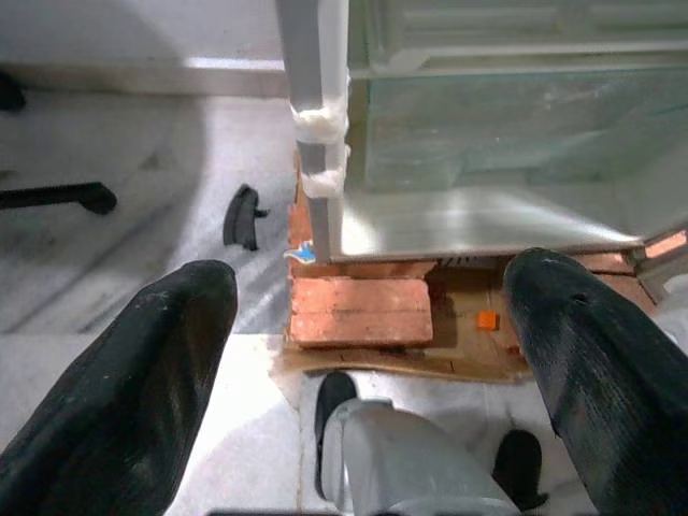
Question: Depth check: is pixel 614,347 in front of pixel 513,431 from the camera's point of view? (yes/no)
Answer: Yes.

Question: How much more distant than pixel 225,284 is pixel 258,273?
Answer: About 27 inches.

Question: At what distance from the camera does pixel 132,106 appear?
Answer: About 35 inches.

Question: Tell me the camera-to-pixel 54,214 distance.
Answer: About 32 inches.

